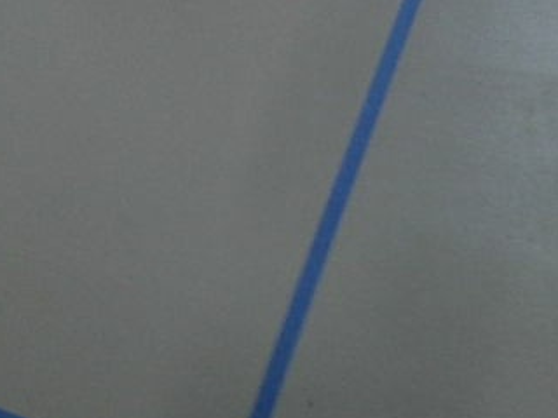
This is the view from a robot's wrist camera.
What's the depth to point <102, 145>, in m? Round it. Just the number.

0.44

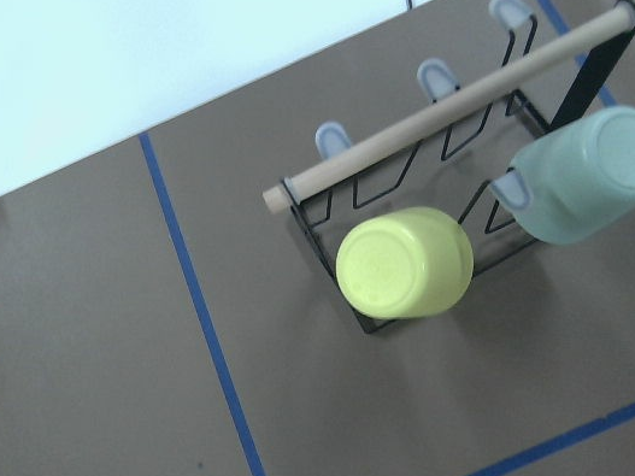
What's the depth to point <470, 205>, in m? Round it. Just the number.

0.49

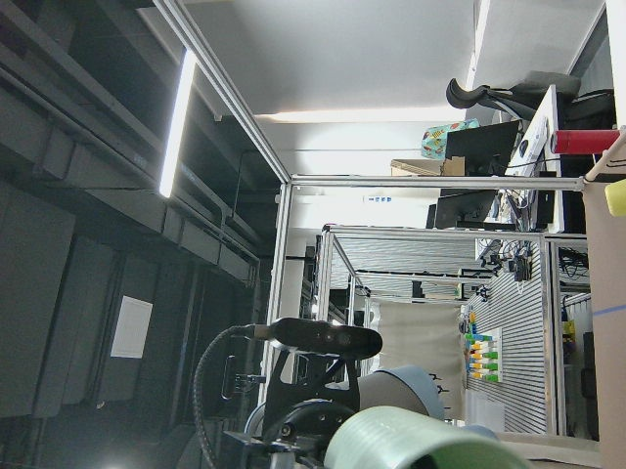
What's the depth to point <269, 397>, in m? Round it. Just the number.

0.36

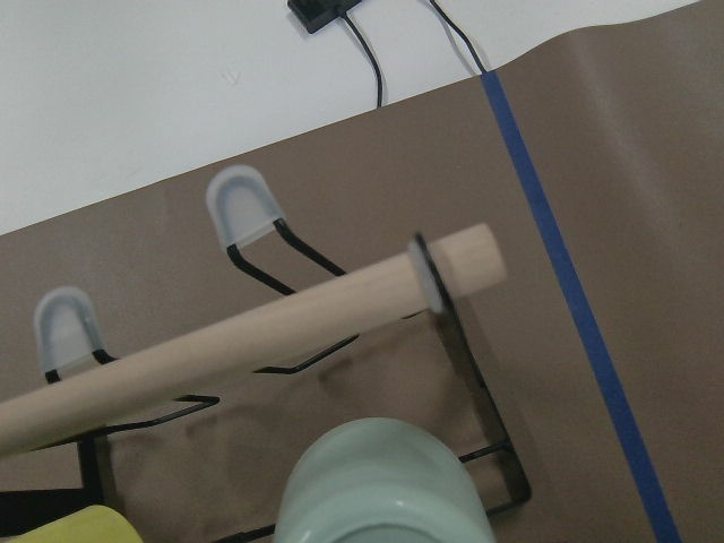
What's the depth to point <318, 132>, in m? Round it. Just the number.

0.35

